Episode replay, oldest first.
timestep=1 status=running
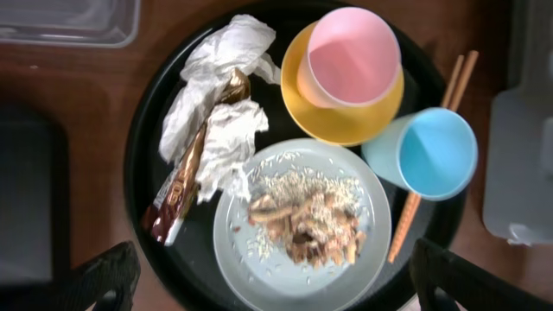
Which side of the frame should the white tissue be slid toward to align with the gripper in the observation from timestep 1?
right
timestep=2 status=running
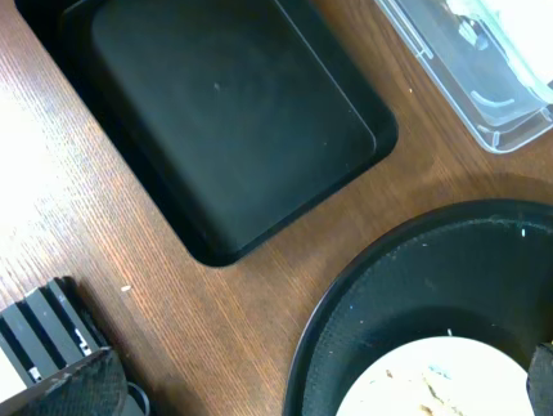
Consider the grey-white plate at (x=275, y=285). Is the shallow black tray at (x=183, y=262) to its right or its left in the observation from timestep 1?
left
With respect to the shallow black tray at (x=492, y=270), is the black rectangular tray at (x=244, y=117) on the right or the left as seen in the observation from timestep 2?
left
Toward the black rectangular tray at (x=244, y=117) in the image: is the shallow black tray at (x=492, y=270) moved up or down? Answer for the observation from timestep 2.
up
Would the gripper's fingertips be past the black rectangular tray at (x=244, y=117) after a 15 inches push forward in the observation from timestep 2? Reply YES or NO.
YES
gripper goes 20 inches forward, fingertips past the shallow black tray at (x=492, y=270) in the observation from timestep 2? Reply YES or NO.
YES
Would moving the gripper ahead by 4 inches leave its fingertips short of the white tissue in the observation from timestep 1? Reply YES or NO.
YES
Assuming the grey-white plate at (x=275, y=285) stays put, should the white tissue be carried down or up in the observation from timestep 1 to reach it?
down
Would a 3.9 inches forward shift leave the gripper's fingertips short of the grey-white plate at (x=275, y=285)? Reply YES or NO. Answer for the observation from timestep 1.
YES
